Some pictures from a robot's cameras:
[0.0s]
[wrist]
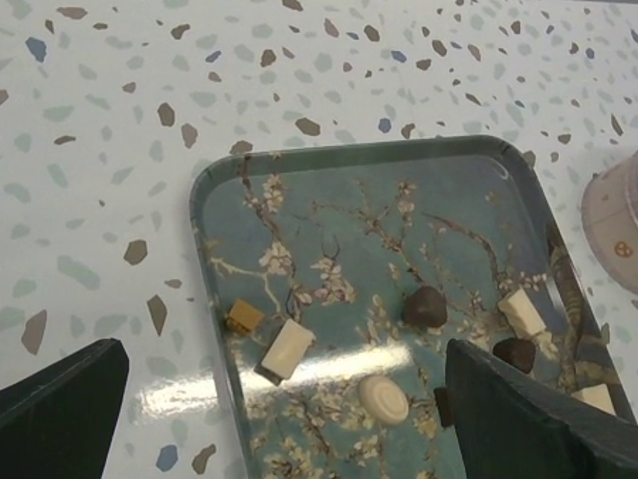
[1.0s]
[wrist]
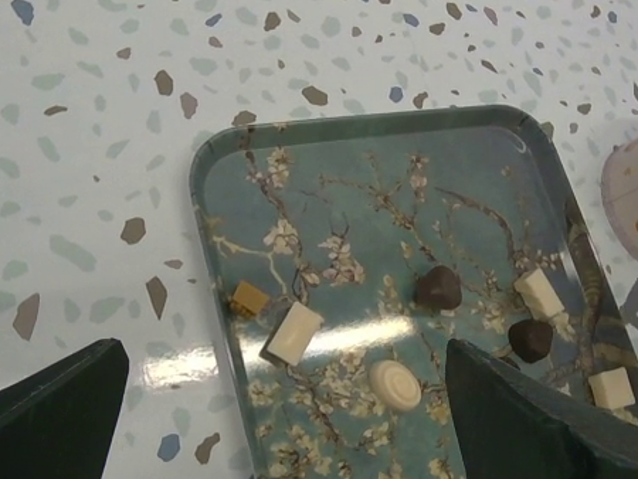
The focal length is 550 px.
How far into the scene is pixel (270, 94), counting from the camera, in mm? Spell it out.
four hundred fifteen millimetres
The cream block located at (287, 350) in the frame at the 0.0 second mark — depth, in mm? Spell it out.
three hundred fifty-six millimetres
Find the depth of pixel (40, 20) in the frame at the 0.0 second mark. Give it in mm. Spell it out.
four hundred eleven millimetres
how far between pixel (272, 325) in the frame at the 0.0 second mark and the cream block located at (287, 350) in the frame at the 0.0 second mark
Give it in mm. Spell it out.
twenty-seven millimetres
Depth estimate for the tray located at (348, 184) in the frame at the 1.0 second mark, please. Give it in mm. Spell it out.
four hundred six millimetres
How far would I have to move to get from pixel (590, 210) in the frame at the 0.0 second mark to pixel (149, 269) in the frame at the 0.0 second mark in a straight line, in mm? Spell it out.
three hundred ninety-three millimetres
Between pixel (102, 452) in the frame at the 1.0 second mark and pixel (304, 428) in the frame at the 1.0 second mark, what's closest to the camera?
pixel (102, 452) in the frame at the 1.0 second mark
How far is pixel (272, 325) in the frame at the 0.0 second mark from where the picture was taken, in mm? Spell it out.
three hundred seventy-seven millimetres
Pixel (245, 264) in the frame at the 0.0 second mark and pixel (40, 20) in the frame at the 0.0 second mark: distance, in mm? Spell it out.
two hundred forty millimetres
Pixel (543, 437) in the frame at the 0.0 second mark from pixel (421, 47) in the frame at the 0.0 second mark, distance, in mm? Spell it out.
four hundred ninety-seven millimetres
